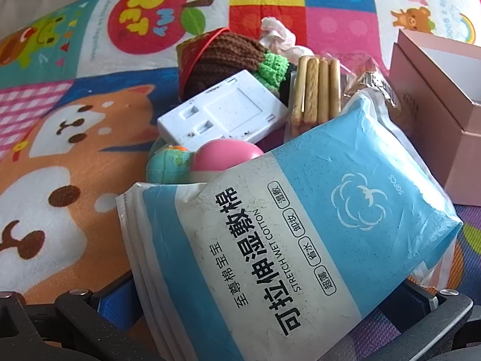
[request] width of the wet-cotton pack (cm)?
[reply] 6.3 cm.
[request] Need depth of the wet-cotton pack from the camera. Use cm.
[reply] 10.1 cm.
